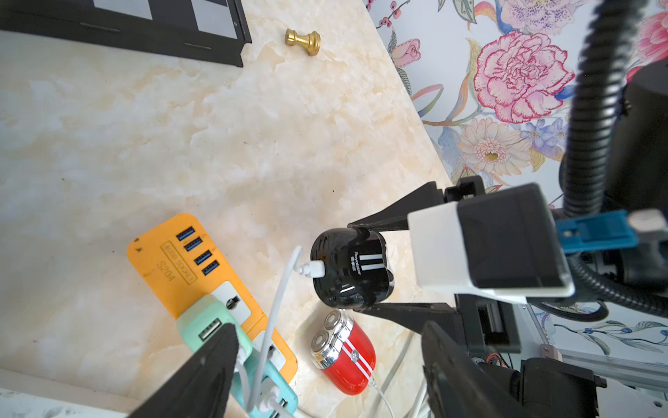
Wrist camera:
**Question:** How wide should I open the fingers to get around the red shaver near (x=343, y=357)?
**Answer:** roughly 6.4cm

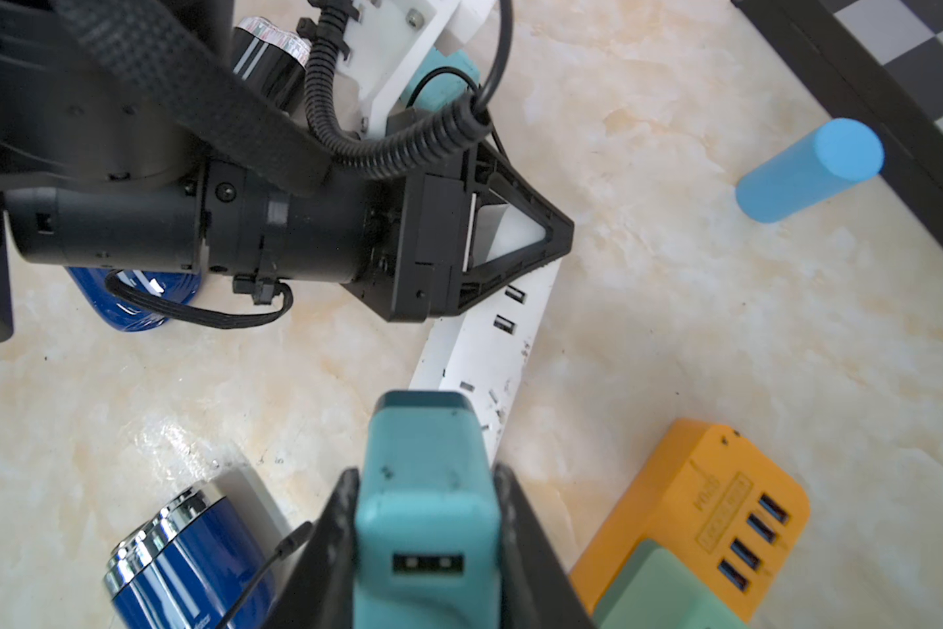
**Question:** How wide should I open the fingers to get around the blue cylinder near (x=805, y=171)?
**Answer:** roughly 3.1cm

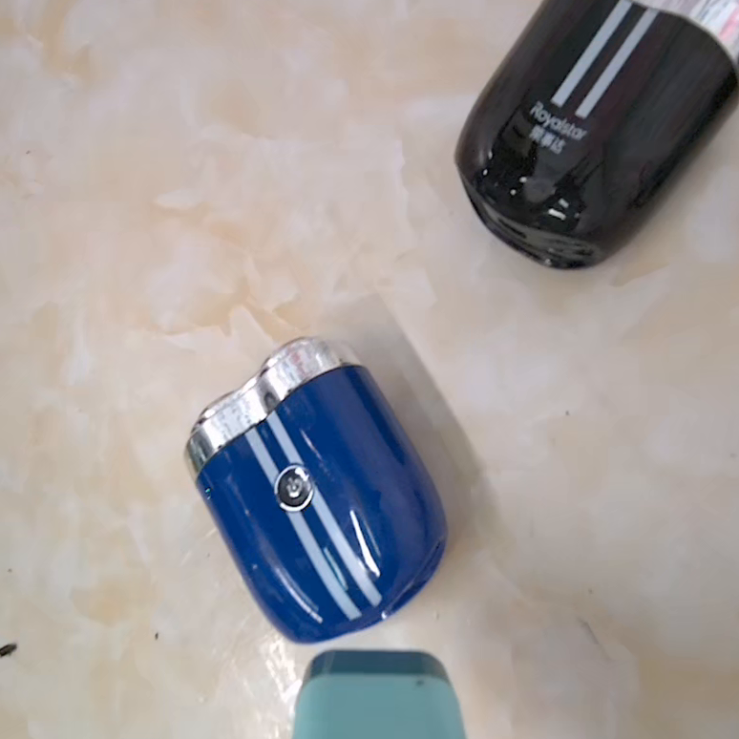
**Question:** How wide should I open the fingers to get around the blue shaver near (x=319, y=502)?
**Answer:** roughly 5.4cm

